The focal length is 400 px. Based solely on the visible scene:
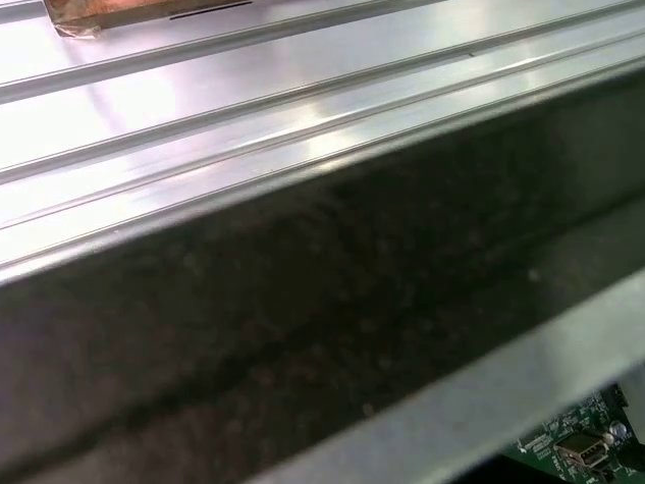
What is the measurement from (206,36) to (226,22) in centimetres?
1.4

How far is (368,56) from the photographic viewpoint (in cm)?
22.8

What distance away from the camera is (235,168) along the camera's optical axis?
0.660 ft

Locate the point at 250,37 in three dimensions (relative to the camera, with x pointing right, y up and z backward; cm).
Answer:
(-3.8, 10.8, -21.4)

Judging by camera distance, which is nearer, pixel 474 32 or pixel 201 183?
pixel 201 183

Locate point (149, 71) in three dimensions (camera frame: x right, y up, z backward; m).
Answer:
(-0.085, 0.084, -0.198)

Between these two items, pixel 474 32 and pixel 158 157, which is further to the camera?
pixel 474 32

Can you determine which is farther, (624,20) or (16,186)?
(624,20)

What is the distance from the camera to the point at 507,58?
0.823 ft

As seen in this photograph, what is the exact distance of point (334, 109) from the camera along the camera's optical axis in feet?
0.718

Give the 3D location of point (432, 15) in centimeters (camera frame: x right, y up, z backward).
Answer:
(6.6, 13.6, -24.2)

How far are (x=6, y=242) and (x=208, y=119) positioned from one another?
104mm

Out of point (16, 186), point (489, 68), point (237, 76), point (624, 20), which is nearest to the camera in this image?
point (16, 186)

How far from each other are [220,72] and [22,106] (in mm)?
91

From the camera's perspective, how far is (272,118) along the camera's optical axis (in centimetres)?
20.9

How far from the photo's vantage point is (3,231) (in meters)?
0.173

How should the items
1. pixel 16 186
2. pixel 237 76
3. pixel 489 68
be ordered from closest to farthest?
pixel 16 186 → pixel 237 76 → pixel 489 68

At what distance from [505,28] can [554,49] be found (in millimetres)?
37

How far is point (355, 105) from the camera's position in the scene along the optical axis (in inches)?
8.74

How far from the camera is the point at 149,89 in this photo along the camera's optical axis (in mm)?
196

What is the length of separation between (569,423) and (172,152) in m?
0.227

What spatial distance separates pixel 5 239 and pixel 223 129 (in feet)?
0.354

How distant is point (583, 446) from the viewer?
0.175 metres
